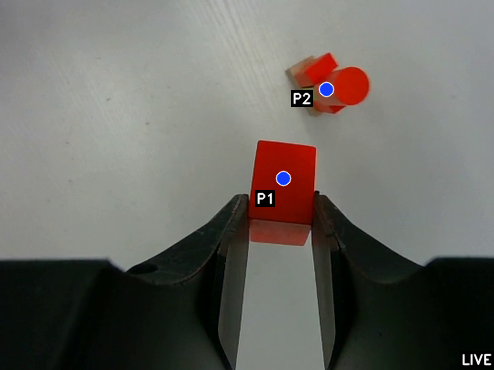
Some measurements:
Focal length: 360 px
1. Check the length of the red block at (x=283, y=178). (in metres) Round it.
0.04 m
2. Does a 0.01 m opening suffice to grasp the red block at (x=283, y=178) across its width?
no
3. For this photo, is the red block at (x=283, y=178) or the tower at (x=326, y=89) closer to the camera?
the red block
